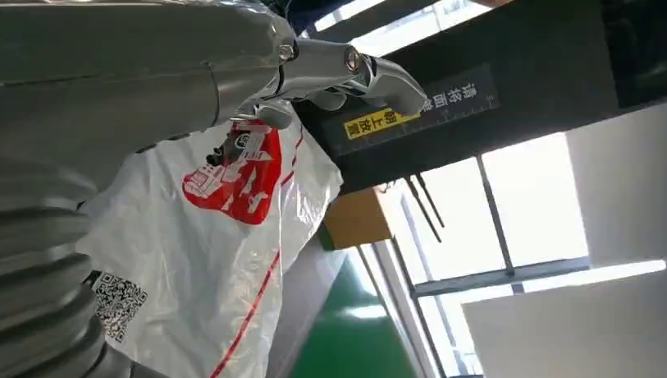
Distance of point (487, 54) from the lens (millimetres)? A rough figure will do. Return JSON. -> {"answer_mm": 390}
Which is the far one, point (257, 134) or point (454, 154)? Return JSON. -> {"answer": "point (454, 154)"}
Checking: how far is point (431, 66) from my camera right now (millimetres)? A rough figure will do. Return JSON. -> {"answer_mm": 410}
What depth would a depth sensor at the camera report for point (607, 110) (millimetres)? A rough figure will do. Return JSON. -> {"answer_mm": 374}
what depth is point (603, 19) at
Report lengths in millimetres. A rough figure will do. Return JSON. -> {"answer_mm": 351}
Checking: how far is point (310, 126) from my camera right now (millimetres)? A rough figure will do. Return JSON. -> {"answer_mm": 473}
